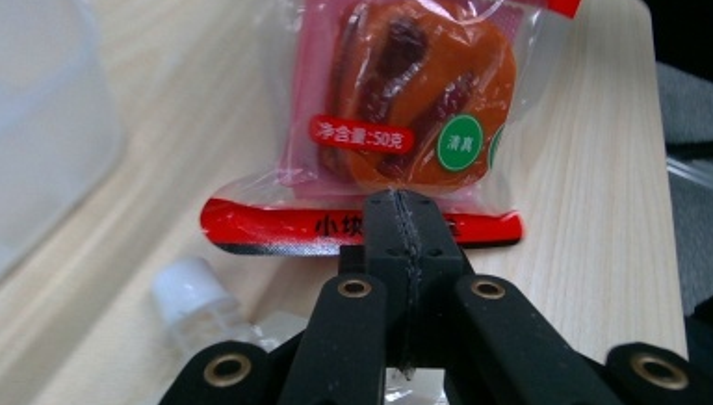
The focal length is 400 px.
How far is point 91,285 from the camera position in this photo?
0.123 meters

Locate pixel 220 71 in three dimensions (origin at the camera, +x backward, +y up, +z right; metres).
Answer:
(-0.179, 0.058, -0.061)

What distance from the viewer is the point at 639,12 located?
0.867 ft

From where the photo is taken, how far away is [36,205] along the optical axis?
115 mm

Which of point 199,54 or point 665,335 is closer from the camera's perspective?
point 665,335

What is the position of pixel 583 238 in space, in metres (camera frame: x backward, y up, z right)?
(-0.160, -0.015, 0.091)

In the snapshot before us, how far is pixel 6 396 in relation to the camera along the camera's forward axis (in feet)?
0.347

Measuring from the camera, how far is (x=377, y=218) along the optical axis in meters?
0.086

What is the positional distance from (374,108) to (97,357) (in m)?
0.107

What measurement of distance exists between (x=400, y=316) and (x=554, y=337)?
27 mm

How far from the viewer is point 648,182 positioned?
182 millimetres

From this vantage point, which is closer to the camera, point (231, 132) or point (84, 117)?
point (84, 117)

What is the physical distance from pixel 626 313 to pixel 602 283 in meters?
0.013

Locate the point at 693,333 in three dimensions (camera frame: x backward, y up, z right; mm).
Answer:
(-244, -80, 207)

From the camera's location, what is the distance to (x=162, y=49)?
180mm

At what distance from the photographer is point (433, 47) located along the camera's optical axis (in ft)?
0.406

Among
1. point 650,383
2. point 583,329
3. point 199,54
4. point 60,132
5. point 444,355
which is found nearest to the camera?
point 650,383

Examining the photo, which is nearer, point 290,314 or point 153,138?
point 290,314

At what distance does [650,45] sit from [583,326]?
20.2 centimetres

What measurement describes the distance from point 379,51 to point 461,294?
0.083 m

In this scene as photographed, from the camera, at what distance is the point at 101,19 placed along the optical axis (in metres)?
0.185

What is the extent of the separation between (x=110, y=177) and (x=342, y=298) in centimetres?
11.6

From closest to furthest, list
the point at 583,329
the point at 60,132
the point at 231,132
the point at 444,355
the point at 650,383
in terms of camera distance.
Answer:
the point at 650,383 → the point at 444,355 → the point at 60,132 → the point at 583,329 → the point at 231,132
